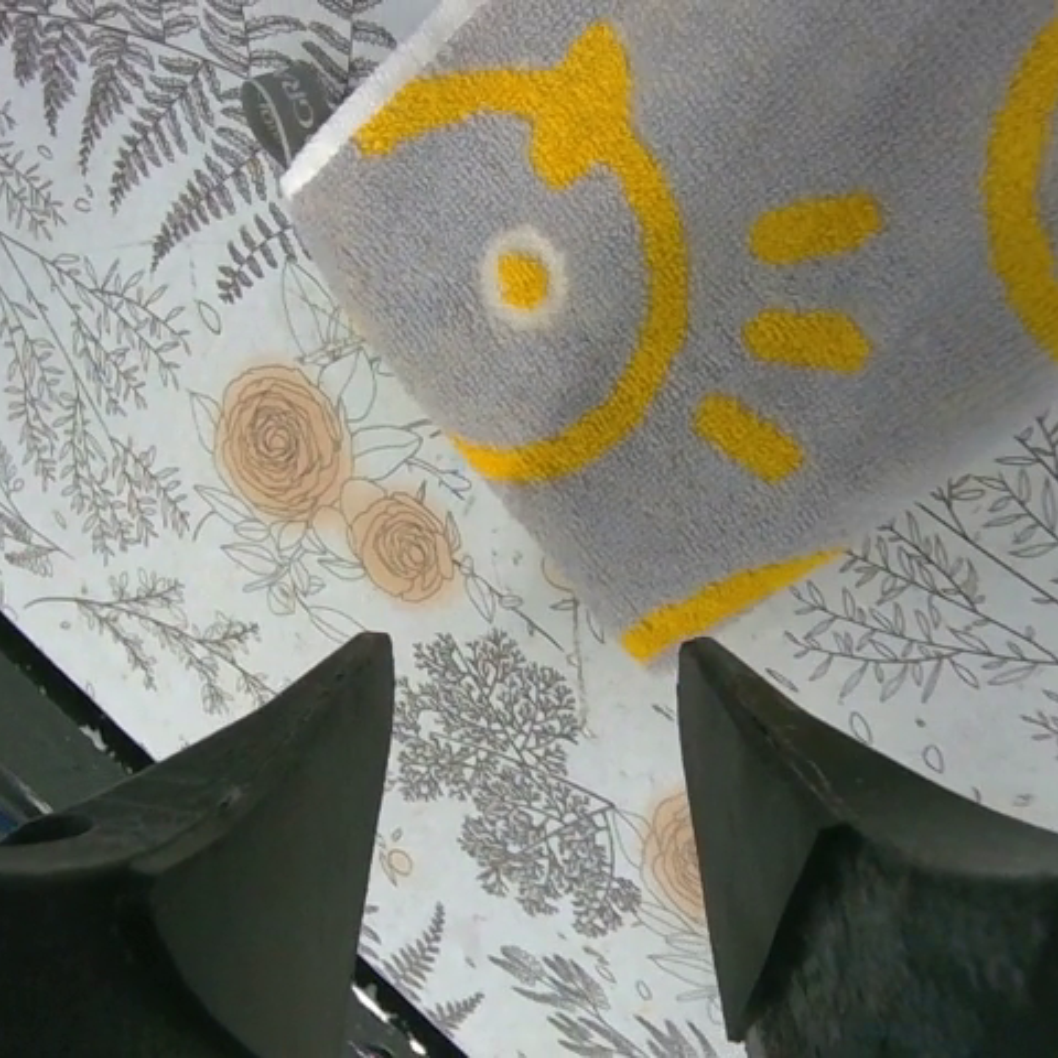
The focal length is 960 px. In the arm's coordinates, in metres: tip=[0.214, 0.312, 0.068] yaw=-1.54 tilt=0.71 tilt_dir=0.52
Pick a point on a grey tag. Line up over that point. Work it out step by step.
Grey tag: at (285, 98)
Spot straight below the gripper: (630, 562)
Error right in the image: about -0.086 m
Error up in the image: about 0.095 m
Image right, in the arm's axes = (cos(yaw), sin(yaw)) = (cos(-1.54), sin(-1.54)) = (0.031, -1.000)
Image up, in the arm's axes = (-sin(yaw), cos(yaw)) = (1.000, 0.031)
Move = error right * image right + error up * image up = -0.086 * (0.031, -1.000) + 0.095 * (1.000, 0.031) = (0.092, 0.089) m
Goal = tip + move = (0.214, 0.312) + (0.092, 0.089) = (0.306, 0.401) m
Length of the move = sqrt(0.092^2 + 0.089^2) = 0.128 m
Lined up to begin with (within 0.02 m)? 0.128 >= 0.02, so no
